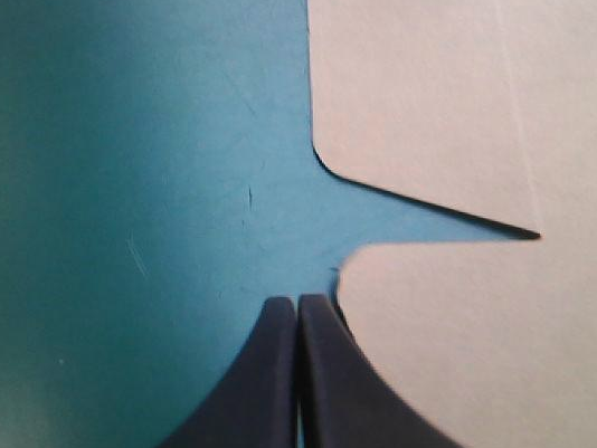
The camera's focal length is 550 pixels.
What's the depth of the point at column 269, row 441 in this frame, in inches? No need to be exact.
Roughly 3 in.
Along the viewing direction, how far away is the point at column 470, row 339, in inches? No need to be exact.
Roughly 9 in from the viewpoint.
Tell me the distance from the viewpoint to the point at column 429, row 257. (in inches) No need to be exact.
That's 9 in.
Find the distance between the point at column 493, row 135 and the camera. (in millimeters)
The camera is 260 mm from the point at column 493, row 135.
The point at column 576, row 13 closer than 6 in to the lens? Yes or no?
No
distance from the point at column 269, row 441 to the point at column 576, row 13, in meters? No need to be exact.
Close to 0.30 m.
